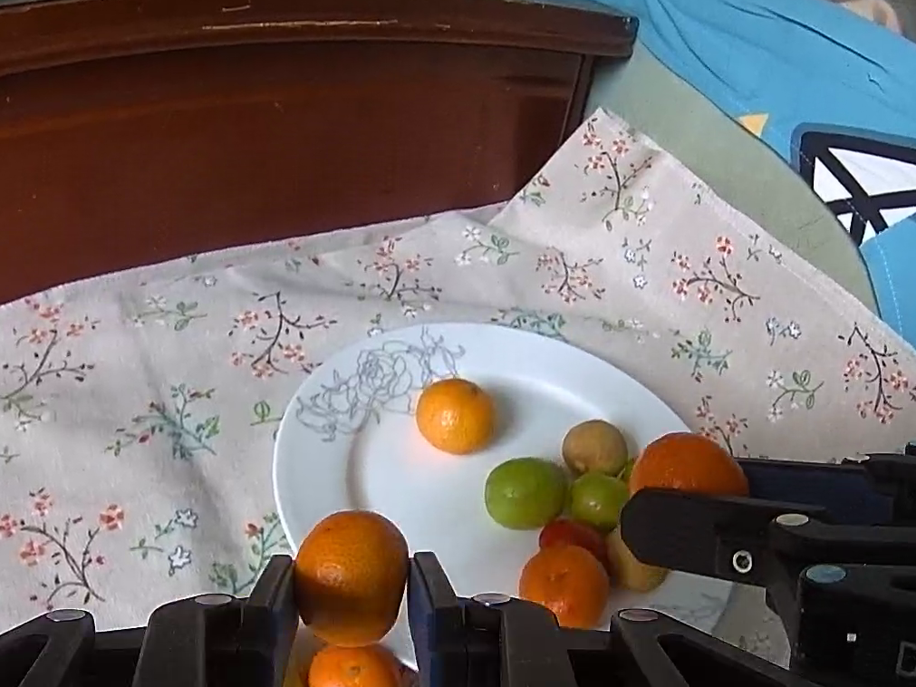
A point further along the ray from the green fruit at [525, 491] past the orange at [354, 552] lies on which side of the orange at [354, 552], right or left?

left

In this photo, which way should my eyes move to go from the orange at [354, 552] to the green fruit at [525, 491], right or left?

right

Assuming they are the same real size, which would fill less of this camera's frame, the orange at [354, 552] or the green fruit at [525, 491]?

the green fruit

